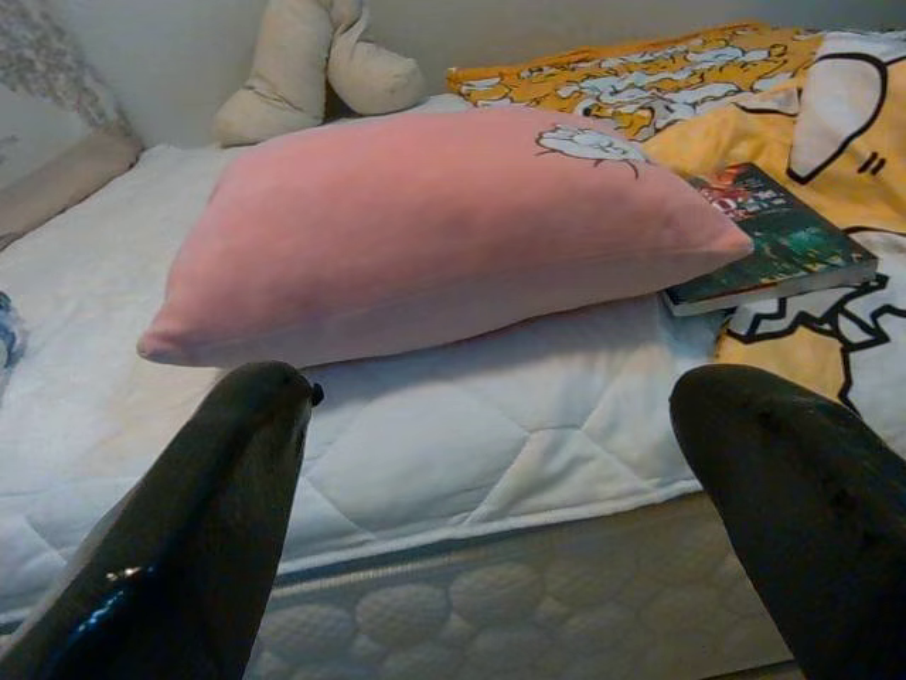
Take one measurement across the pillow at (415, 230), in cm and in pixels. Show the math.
Physical size ~ 31.8 cm
Edge pixels: (172, 271), (687, 185)
Size in pixels = sqrt((687 - 172)**2 + (271 - 185)**2) = 522 px
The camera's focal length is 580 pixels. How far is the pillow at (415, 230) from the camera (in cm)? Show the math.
Depth = focal length * physical size / size in pixels = 580 * 31.8 / 522 = 35.3 cm
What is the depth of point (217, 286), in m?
0.336
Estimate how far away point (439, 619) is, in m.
0.366
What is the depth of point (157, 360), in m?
0.337
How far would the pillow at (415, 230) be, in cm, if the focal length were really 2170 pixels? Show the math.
Depth = focal length * physical size / size in pixels = 2170 * 31.8 / 522 = 132.2 cm
